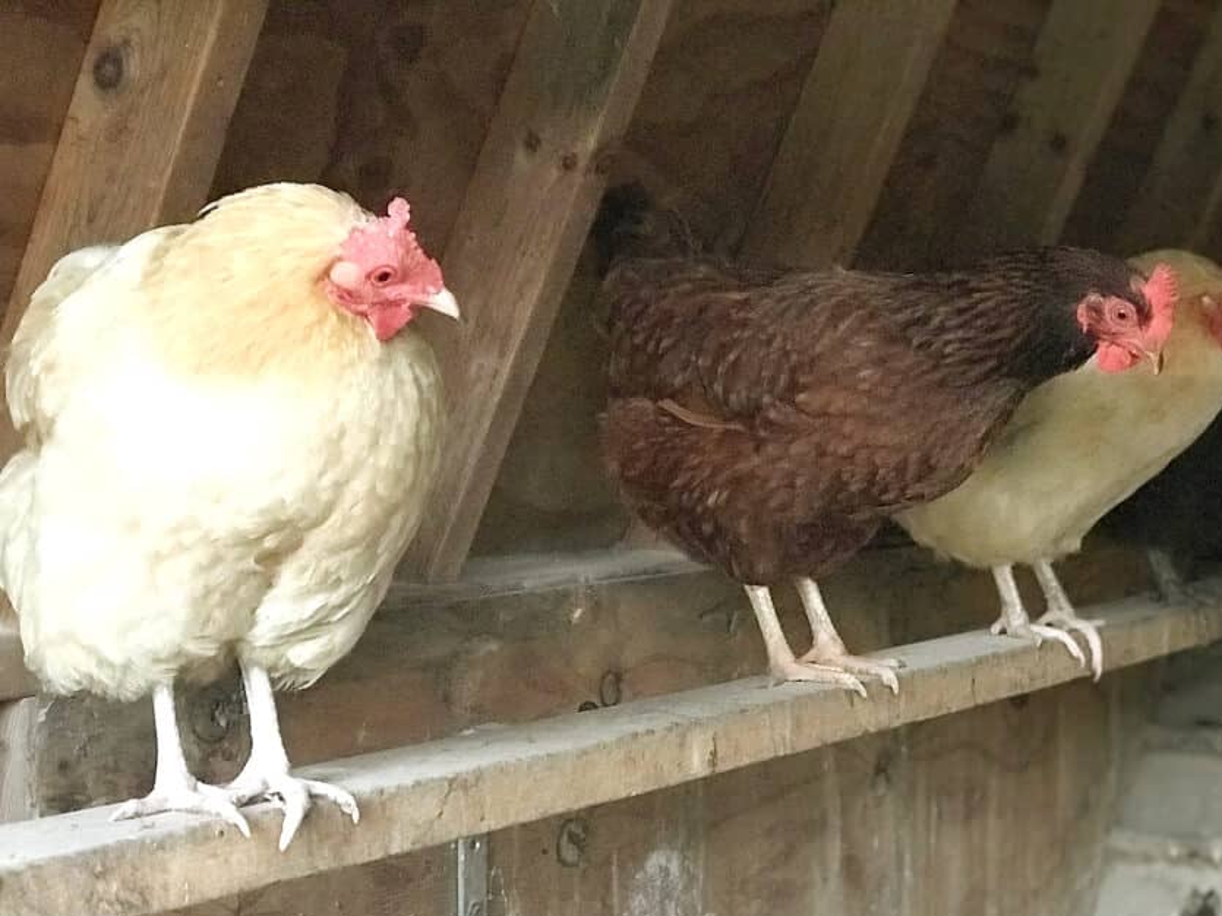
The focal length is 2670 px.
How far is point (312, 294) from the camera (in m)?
1.391
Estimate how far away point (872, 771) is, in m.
2.272
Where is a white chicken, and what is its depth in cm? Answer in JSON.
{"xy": [1091, 451], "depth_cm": 196.8}
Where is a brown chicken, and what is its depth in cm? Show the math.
Pixel: (836, 404)
Endpoints: (621, 482), (1170, 283)
Apparent size = √((1170 - 621)² + (482 - 283)²) = 584 px
Actual size ≈ 37.9 cm
Depth = focal length · actual size / apparent size = 2670 · 37.9 / 584 = 173.3 cm
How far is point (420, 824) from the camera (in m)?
1.516
